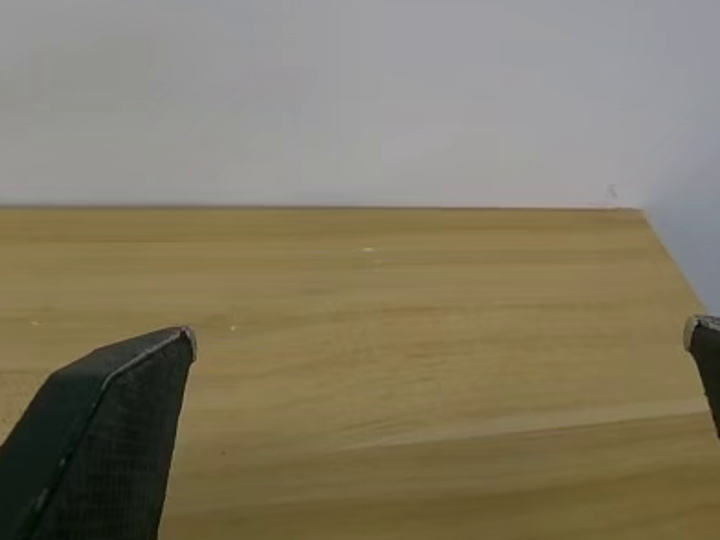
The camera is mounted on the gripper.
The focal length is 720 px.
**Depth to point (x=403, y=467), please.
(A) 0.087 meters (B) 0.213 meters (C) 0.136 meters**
(B) 0.213 meters

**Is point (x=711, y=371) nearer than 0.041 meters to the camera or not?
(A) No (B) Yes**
(A) No

